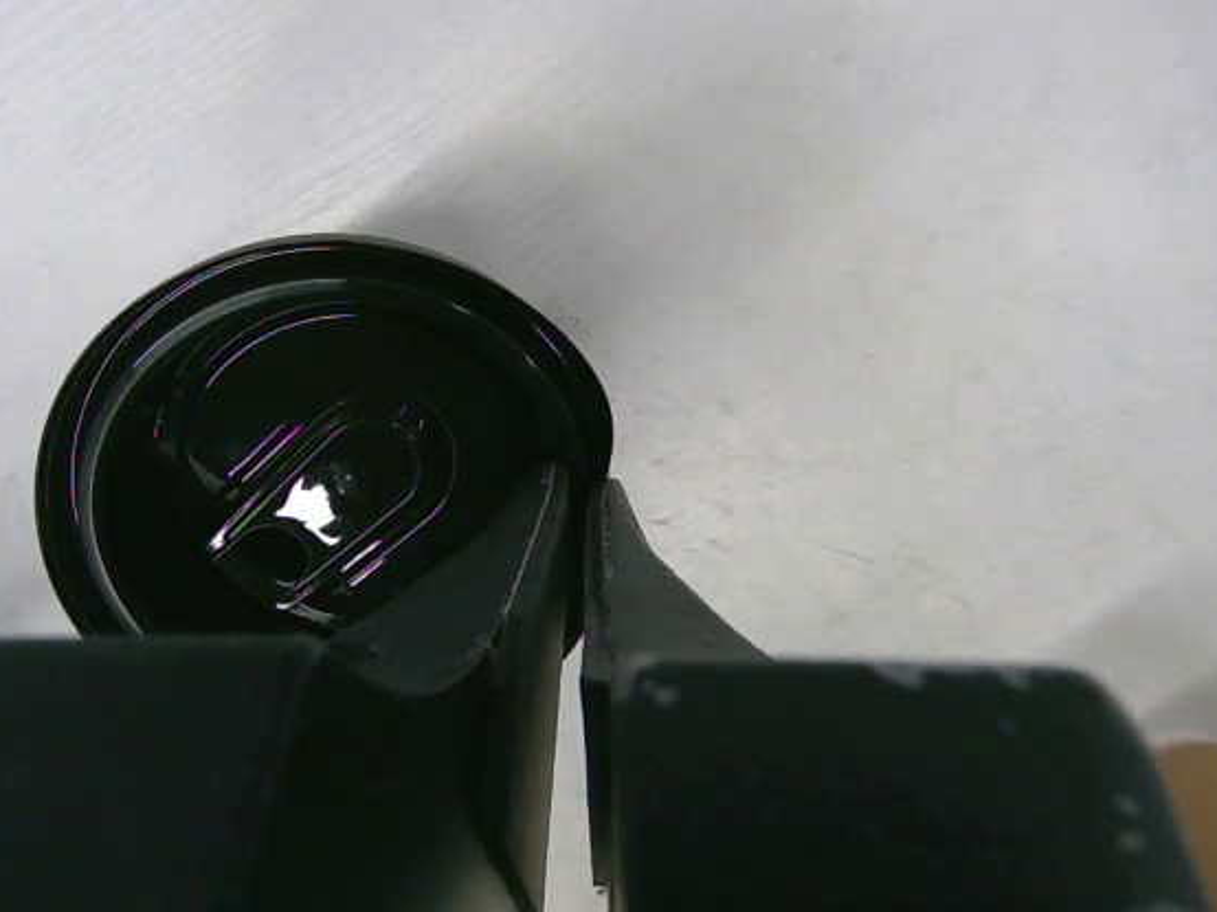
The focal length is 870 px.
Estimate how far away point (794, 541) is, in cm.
25.5
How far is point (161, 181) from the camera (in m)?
0.22
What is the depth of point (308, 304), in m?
0.14
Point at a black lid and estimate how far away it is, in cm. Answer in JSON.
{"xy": [310, 416], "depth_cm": 14.1}
